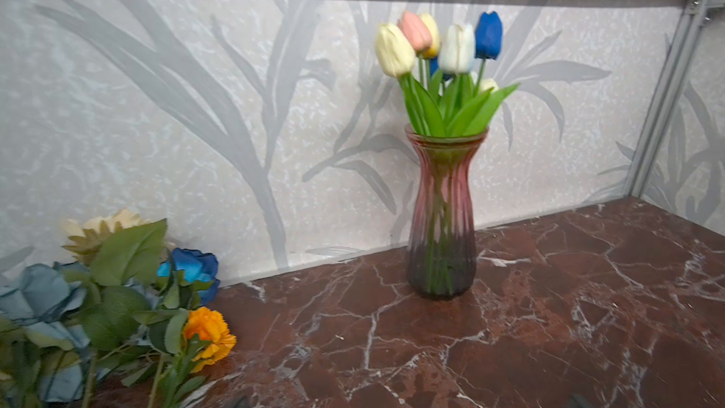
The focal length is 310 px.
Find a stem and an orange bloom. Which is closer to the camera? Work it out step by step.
Stem: at (90, 375), depth ~ 29.6 cm
Orange bloom: at (205, 325), depth ~ 35.0 cm
Comparison: 29.6 < 35.0
Answer: stem
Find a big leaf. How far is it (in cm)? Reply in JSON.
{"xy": [127, 257], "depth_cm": 36.0}
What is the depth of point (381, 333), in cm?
39.9
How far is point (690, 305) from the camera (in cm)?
43.5
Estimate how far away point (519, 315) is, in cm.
42.1
